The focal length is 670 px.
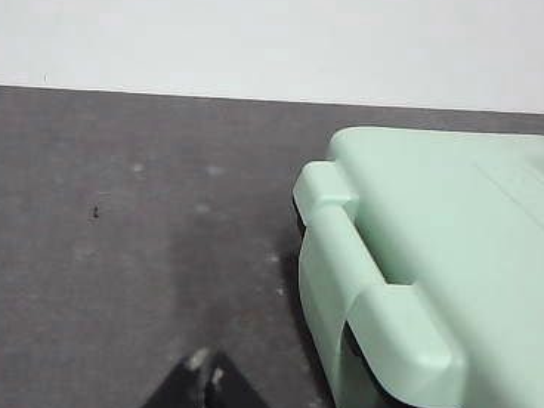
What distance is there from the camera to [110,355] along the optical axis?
12.93 inches

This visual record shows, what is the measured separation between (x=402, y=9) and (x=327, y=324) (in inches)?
19.52

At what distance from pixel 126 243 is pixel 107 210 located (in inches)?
1.87

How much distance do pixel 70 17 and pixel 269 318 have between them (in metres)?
0.437

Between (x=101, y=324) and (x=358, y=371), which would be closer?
(x=358, y=371)

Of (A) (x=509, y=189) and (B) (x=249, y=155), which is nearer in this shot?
(A) (x=509, y=189)

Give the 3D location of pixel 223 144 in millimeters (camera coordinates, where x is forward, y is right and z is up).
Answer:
(606, -43, 54)

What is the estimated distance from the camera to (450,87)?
0.773 metres

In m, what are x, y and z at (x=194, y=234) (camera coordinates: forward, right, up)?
(0.450, -0.052, -0.021)

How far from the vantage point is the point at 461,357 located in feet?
0.773

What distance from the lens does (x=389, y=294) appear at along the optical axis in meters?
0.268

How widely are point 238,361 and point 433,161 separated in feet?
0.504

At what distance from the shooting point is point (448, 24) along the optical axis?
0.739m

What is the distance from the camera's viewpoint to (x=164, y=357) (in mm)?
333

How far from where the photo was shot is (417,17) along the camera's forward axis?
730mm

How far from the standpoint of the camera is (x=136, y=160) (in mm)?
552

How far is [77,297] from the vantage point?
0.367 metres

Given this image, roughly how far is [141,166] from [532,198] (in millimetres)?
305

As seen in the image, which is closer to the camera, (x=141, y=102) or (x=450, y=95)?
(x=141, y=102)

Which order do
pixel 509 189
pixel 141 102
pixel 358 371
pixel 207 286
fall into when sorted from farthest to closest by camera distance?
1. pixel 141 102
2. pixel 207 286
3. pixel 509 189
4. pixel 358 371

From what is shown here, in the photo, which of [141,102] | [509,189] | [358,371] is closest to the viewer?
[358,371]

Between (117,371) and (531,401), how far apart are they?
18.7 centimetres

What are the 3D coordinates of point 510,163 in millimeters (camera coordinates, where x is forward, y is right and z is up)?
(394, 133, 23)
